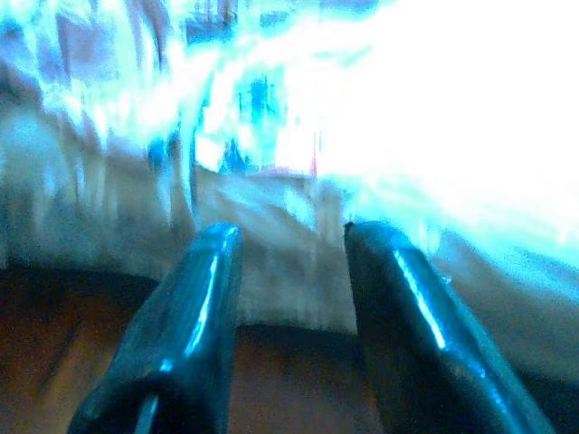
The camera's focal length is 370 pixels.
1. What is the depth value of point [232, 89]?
About 527 mm.
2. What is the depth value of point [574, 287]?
About 423 mm.
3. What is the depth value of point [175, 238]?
About 507 mm.
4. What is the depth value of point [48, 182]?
About 470 mm.
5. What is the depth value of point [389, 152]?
About 489 mm.
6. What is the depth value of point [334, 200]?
About 448 mm.
